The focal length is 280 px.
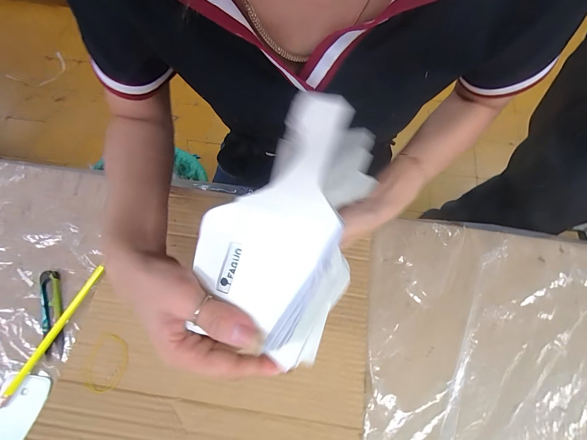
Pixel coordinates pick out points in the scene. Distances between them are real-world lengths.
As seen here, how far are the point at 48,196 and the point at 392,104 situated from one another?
0.44 meters

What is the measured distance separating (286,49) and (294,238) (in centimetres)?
15.3

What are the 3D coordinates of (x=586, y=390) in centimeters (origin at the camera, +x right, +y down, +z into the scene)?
(30.1, 17.5, 28.7)

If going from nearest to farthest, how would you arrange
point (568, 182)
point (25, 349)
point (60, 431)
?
point (60, 431) < point (25, 349) < point (568, 182)

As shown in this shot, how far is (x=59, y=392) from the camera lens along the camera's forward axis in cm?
28.5

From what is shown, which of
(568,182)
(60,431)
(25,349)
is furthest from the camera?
(568,182)

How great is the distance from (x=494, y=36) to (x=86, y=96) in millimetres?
1743

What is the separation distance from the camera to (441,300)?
315mm

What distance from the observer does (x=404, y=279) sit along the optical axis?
1.070 feet

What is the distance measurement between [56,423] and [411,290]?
1.261 feet

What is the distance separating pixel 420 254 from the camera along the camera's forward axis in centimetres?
33.6

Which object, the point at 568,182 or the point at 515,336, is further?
the point at 568,182

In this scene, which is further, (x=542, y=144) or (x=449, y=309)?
(x=542, y=144)

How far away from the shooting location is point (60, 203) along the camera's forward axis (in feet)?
1.20

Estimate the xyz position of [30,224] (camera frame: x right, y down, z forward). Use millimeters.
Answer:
(-331, 5, 352)

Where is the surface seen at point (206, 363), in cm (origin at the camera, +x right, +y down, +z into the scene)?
(-6.0, 9.8, 19.2)

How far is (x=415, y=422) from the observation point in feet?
0.89

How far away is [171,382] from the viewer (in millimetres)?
288

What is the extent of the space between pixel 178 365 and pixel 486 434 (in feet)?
1.00

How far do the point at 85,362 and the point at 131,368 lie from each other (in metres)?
0.05

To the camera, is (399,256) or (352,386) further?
(399,256)

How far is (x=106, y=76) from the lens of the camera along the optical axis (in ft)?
0.88

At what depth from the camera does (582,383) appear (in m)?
0.29
